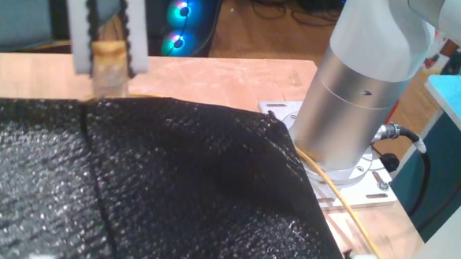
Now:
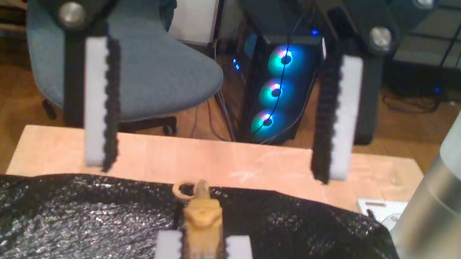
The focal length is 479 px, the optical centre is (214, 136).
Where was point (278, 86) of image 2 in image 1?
[185, 4]
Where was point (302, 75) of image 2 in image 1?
out of view
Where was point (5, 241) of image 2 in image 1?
out of view
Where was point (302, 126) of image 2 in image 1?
[214, 45]
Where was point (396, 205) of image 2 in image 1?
[296, 104]
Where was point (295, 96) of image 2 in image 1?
[204, 14]
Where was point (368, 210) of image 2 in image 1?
[269, 111]
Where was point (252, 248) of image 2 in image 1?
[147, 153]
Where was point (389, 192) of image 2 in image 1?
[289, 93]
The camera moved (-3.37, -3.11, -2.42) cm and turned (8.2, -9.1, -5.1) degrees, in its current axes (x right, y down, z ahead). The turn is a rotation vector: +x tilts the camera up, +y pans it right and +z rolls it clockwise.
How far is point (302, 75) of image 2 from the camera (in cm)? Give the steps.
Match in image 1: out of view, so can't triangulate
Depth ≈ 178.4 cm
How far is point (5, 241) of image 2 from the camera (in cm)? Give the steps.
Match in image 1: out of view, so can't triangulate
Depth ≈ 44.2 cm
